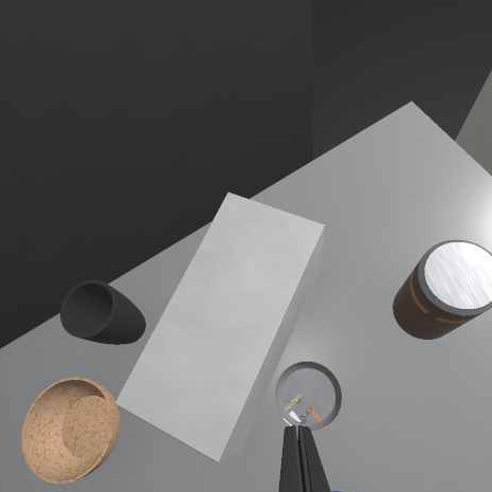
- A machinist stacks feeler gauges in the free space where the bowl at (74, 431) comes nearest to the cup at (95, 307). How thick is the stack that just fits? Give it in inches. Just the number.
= 1.5
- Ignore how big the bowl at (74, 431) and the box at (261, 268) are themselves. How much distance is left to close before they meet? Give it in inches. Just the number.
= 1.1
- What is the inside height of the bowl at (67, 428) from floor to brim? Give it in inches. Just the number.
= 1.6
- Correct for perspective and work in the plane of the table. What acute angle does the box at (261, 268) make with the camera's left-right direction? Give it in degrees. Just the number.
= 64
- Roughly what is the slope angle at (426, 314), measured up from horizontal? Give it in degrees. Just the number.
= 90
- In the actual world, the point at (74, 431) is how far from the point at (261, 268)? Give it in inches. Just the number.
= 11.3
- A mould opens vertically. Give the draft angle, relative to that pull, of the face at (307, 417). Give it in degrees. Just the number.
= 89
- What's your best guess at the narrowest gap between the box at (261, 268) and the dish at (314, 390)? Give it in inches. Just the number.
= 0.3
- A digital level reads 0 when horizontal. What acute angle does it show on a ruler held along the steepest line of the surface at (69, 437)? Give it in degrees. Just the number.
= 0
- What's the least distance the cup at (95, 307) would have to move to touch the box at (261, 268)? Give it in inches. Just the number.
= 1.9
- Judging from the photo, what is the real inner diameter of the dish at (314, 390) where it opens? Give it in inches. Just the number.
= 2.7
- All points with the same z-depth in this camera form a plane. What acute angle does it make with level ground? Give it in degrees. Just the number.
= 26
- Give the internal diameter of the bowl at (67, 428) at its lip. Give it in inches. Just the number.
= 3.8
